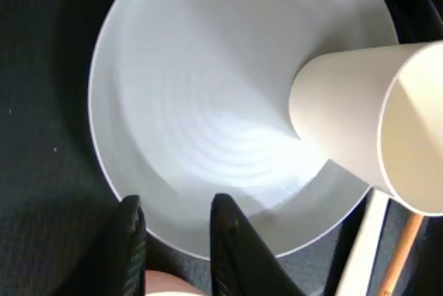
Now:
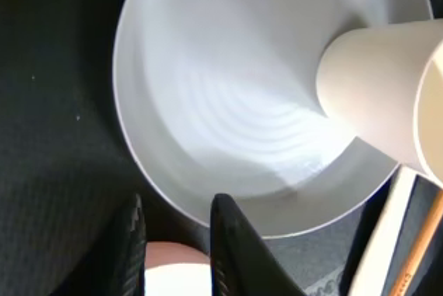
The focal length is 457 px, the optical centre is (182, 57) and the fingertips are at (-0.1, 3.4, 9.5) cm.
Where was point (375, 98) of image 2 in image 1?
[344, 121]
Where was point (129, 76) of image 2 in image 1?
[105, 105]
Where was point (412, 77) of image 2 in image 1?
[376, 102]
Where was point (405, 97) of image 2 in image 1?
[370, 121]
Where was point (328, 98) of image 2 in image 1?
[301, 122]
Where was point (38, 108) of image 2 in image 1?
[15, 141]
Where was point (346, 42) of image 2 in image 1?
[316, 67]
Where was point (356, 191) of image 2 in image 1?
[332, 212]
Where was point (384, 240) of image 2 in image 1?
[362, 260]
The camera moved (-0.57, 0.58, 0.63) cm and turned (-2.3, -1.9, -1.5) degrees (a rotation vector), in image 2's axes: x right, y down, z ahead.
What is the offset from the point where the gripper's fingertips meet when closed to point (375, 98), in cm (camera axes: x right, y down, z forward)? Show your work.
In image 1: (344, 121)
Lens distortion: small, but the shift is too small to rely on once the turn is undone
Depth by eye ≈ 20.2 cm
Right of the camera = (x − centre x) × depth / focal length = (375 − 182) × 20.2 / 457 = 8.5 cm
Down from the camera = (y − centre y) × depth / focal length = (98 − 57) × 20.2 / 457 = 1.8 cm
Offset = (right, down, depth) − fingertips = (8.5, 1.8, 20.2) − (-0.1, 3.4, 9.5) = (8.6, -1.6, 10.7) cm
Between the fingers? no
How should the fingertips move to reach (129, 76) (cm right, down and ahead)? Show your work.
In image 1: (105, 105)
Lens distortion: small, but the shift is too small to rely on once the turn is undone
Depth by eye ≈ 22.5 cm
Right of the camera = (x − centre x) × depth / focal length = (129 − 182) × 22.5 / 457 = -2.6 cm
Down from the camera = (y − centre y) × depth / focal length = (76 − 57) × 22.5 / 457 = 0.9 cm
Offset = (right, down, depth) − fingertips = (-2.6, 0.9, 22.5) − (-0.1, 3.4, 9.5) = (-2.5, -2.5, 13.0) cm
Between the fingers? no
